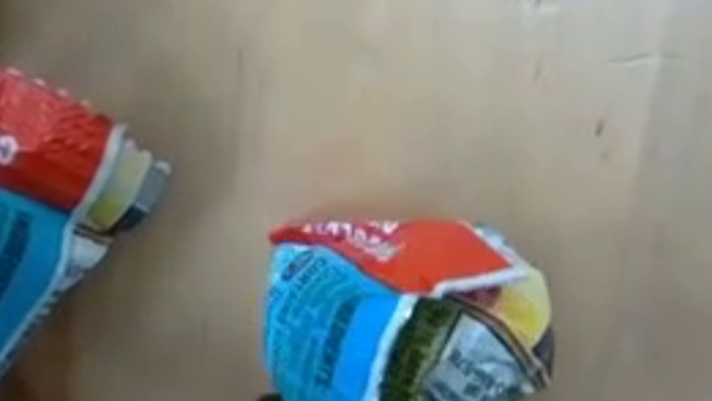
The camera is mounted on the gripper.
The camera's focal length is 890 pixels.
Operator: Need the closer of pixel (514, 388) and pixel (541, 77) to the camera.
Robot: pixel (514, 388)
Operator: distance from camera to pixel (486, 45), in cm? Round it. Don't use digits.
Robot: ten centimetres
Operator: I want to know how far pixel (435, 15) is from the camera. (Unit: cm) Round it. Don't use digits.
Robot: ten centimetres
